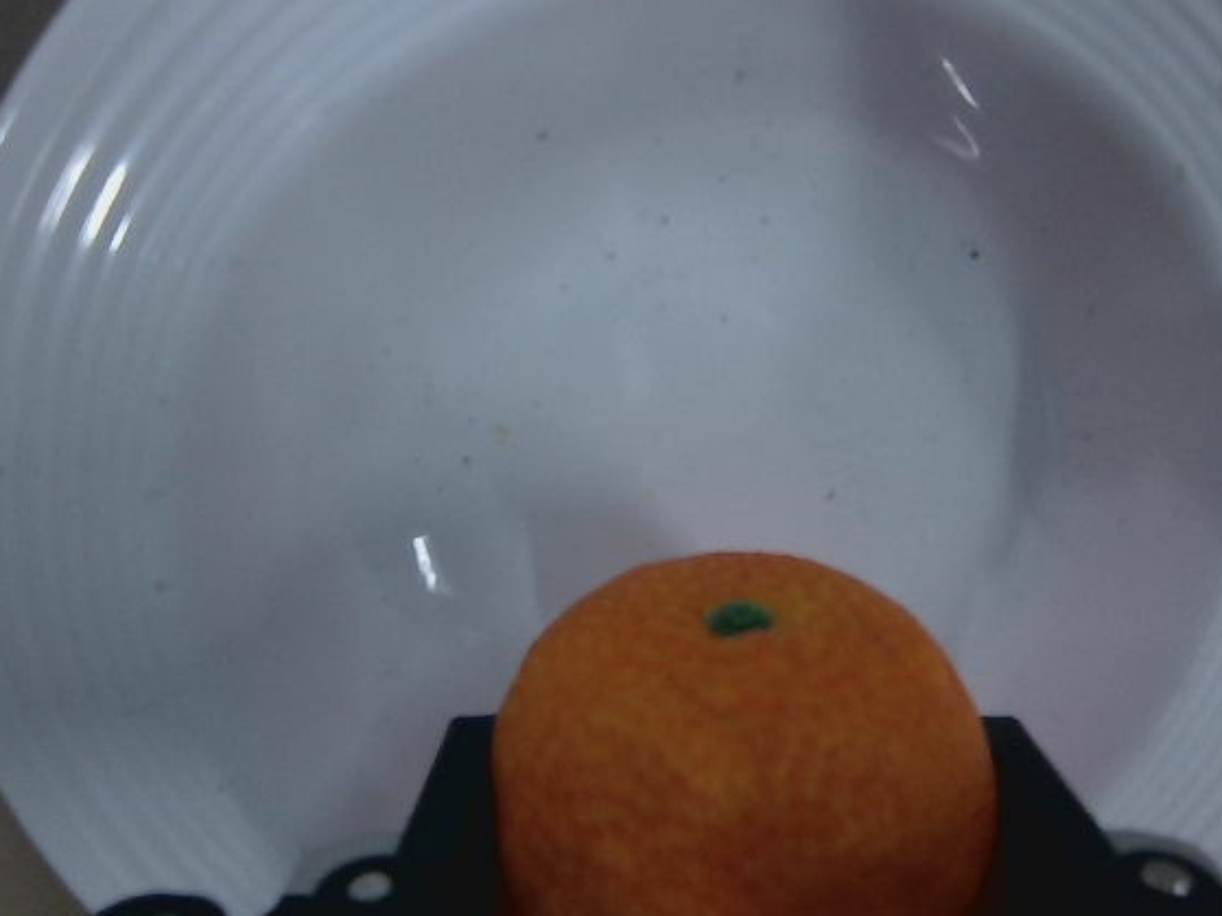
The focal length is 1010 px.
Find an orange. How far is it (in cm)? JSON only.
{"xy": [737, 740], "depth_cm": 11.5}
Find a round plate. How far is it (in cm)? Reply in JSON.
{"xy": [447, 248], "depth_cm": 13.8}
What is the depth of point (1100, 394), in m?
0.157
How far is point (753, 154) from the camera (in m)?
0.140
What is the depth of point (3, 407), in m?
0.124
